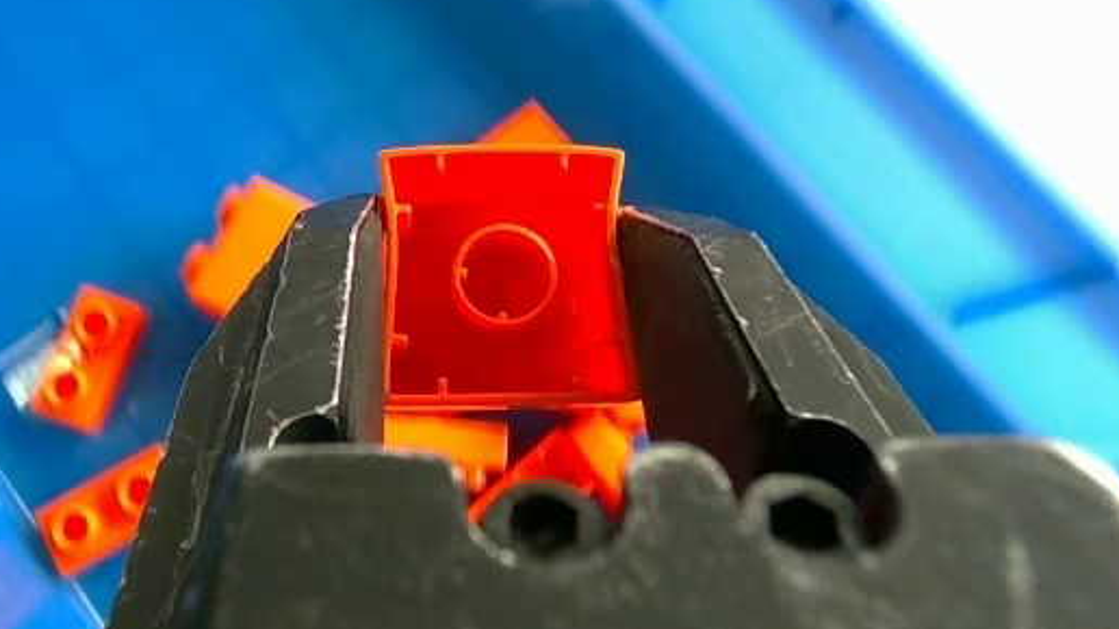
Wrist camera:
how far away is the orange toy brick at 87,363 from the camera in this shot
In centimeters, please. Close to 19.3 cm.
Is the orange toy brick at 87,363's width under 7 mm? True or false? false
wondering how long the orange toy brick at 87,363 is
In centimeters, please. It's about 3.0 cm long.
